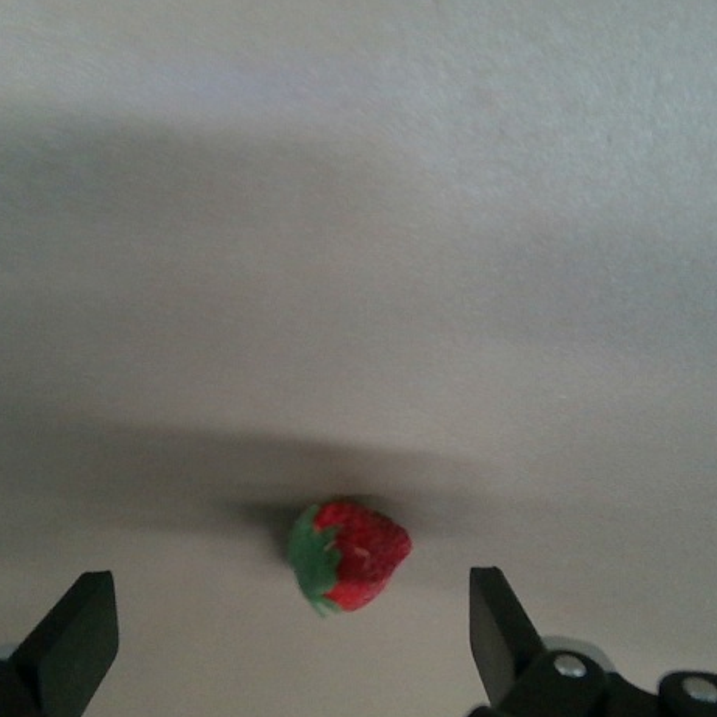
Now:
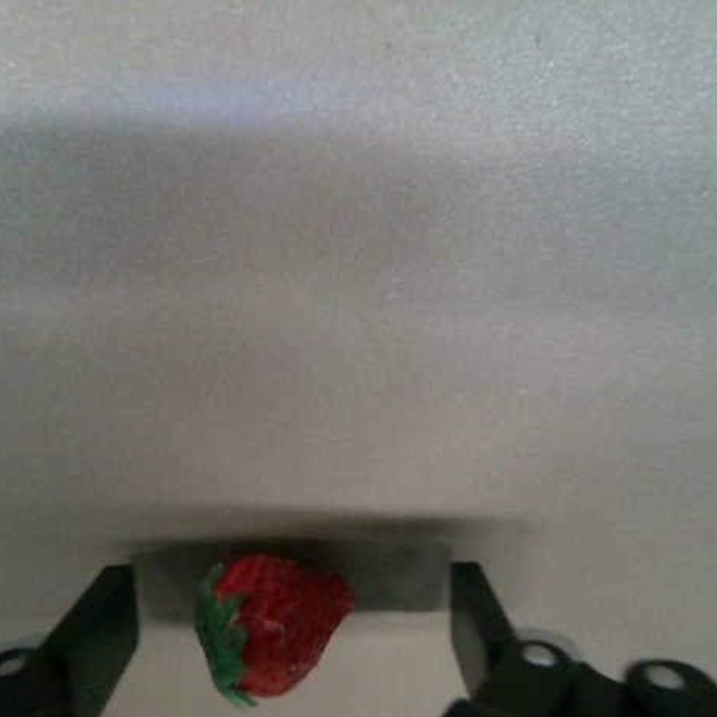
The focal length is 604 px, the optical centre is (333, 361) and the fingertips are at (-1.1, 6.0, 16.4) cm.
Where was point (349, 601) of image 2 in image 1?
[408, 546]
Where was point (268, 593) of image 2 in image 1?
[356, 529]
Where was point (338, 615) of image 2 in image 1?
[402, 554]
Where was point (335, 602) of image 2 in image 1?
[401, 544]
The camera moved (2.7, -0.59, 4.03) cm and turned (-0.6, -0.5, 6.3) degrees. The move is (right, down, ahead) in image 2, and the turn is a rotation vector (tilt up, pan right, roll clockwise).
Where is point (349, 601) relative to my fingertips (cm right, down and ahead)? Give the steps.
Match in image 1: (408, 546)
Lens distortion: small
Corrected for the turn = (408, 546) rotated by (0.6, 0.5, -6.3) degrees = (433, 530)
Shift in x = 433 − 349 = 84 px
Pixels from centre = 433 − 333 = 100 px
Depth = (focal length × move right − pixels from centre × move ahead) / shift = (604 × 2.7 − 100 × 4.03) / 84 = (1630.8 − 403) / 84 = 1227.8 / 84 = 14.6 cm
Right of the camera = (x − centre x) × depth / focal length = (349 − 333) × 14.6 / 604 = 0.4 cm
Down from the camera = (y − centre y) × depth / focal length = (601 − 361) × 14.6 / 604 = 5.8 cm
From the fingertips = (right, down, depth) − fingertips = (0.4, 5.8, 14.6) − (-1.1, 6.0, 16.4) = (1.5, -0.2, -1.8) cm
Would the fingertips close on that exact spot? yes
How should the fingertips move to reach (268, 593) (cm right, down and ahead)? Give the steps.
Match in image 1: (356, 529)
Lens distortion: small
Corrected for the turn = (356, 529) rotated by (0.6, 0.5, -6.3) degrees = (379, 518)
Shift in x = 379 − 268 = 111 px
Pixels from centre = 379 − 333 = 46 px
Depth = (focal length × move right − pixels from centre × move ahead) / shift = (604 × 2.7 − 46 × 4.03) / 111 = (1630.8 − 185.38) / 111 = 1445.42 / 111 = 13.0 cm
Right of the camera = (x − centre x) × depth / focal length = (268 − 333) × 13.0 / 604 = -1.4 cm
Down from the camera = (y − centre y) × depth / focal length = (593 − 361) × 13.0 / 604 = 5.0 cm
From the fingertips = (right, down, depth) − fingertips = (-1.4, 5.0, 13.0) − (-1.1, 6.0, 16.4) = (-0.3, -1.0, -3.4) cm
Would the fingertips close on that exact spot? maybe
